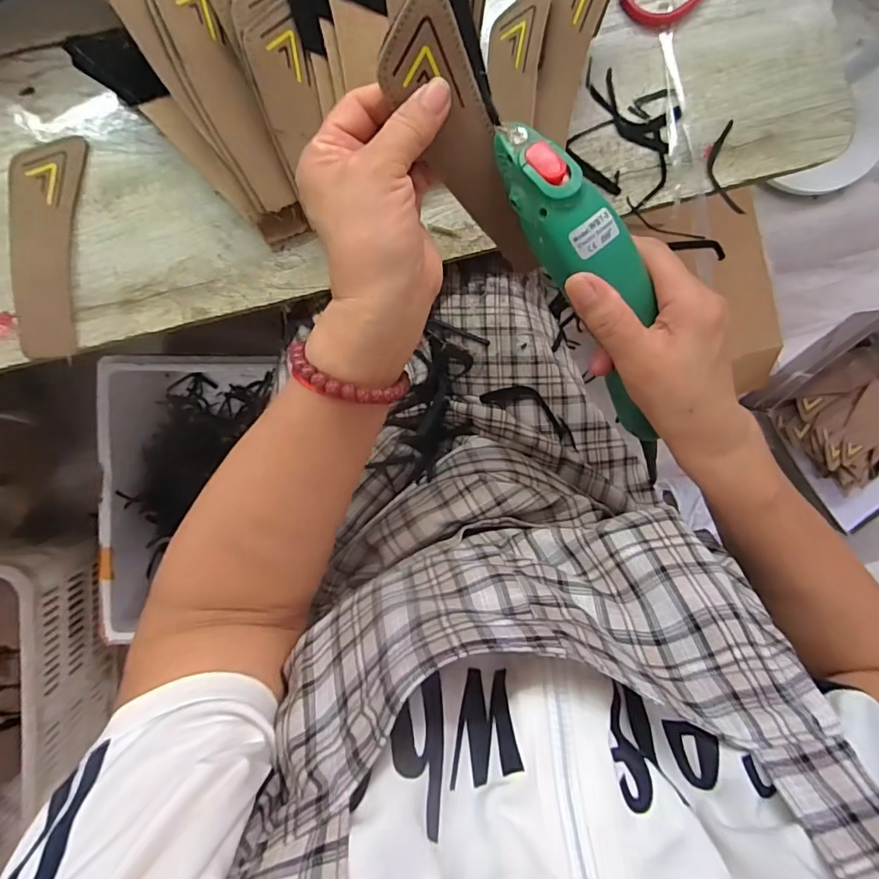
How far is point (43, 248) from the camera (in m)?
0.361
